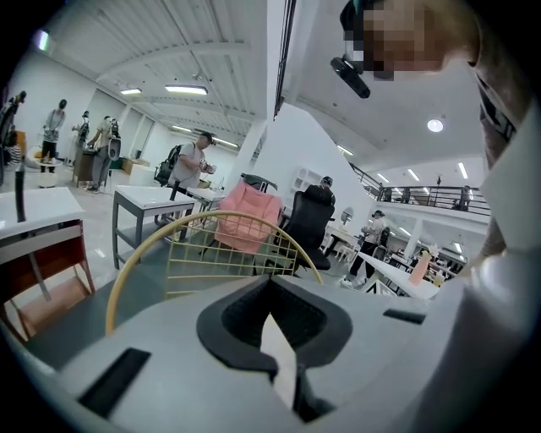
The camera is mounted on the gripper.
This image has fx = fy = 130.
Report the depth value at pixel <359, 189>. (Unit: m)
about 3.658 m
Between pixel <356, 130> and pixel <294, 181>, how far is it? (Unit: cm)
about 589.1 cm
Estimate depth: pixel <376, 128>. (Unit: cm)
about 441.5 cm
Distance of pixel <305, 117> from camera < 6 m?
yes
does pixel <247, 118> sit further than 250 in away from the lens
no
